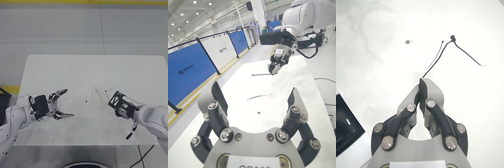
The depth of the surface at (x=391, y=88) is 230 mm.
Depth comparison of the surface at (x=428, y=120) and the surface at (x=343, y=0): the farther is the surface at (x=343, y=0).
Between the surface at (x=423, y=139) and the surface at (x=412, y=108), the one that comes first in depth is the surface at (x=412, y=108).
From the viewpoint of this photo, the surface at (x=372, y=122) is 223 mm away.
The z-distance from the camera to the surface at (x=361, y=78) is 230 mm.
